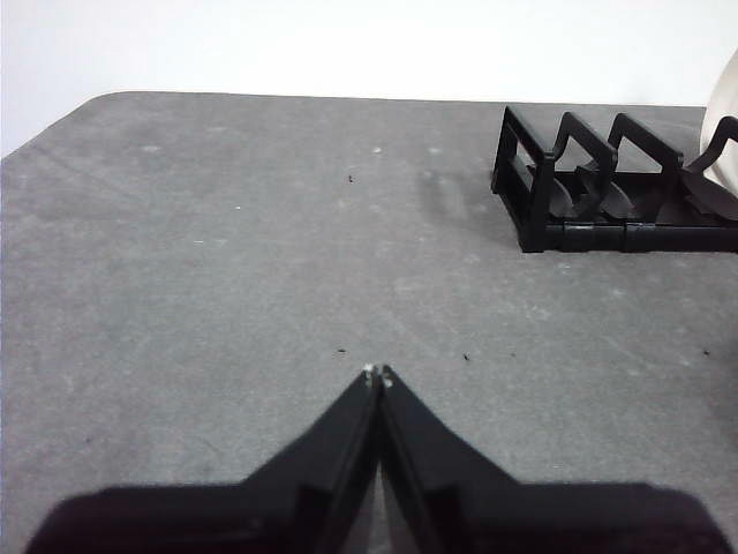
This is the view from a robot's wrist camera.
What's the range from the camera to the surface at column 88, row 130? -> 58.9 centimetres
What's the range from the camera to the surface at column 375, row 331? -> 32.2 centimetres
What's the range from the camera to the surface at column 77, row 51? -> 69.1 centimetres
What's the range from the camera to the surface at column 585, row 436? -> 26.2 centimetres
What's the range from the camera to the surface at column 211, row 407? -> 26.8 centimetres
